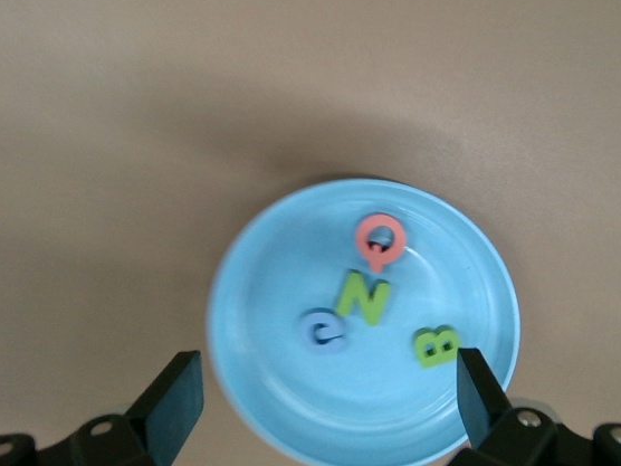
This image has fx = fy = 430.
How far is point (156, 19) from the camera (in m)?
0.279
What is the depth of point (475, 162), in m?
0.282
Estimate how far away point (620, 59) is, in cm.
27.0
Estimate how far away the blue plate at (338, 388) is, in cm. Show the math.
Physical size ≈ 19.8 cm
Edge pixels: (208, 322), (518, 322)
Size in the image = 518 − 208 = 310 px
Depth = focal length × physical size / size in the image = 430 × 19.8 / 310 = 27.5 cm
